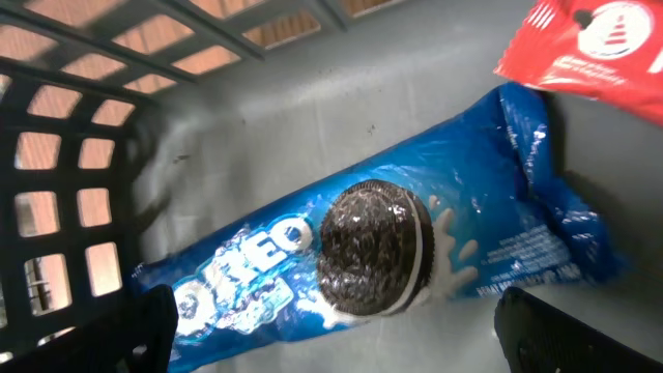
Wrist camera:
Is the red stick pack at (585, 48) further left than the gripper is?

Nope

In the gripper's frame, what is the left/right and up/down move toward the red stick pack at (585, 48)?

7 cm right, then 7 cm up.

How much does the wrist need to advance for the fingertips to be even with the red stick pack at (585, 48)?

Approximately 3 cm.

